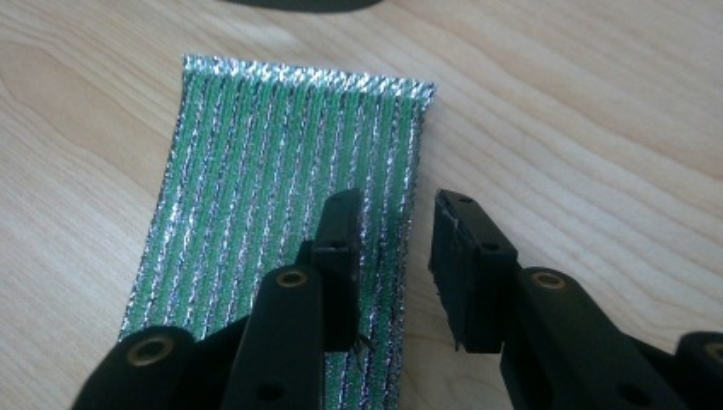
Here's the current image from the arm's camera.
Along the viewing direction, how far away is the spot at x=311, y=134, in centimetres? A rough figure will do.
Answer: 13 cm or so.
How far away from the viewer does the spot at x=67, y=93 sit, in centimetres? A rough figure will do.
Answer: Depth: 15 cm.
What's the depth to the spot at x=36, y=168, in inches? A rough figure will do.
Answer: The camera is 6 in from the spot at x=36, y=168.
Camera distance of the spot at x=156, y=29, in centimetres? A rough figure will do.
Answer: Roughly 15 cm from the viewpoint.
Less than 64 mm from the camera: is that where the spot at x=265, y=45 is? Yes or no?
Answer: no
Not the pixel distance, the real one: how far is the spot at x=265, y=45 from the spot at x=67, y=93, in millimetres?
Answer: About 81 mm apart.
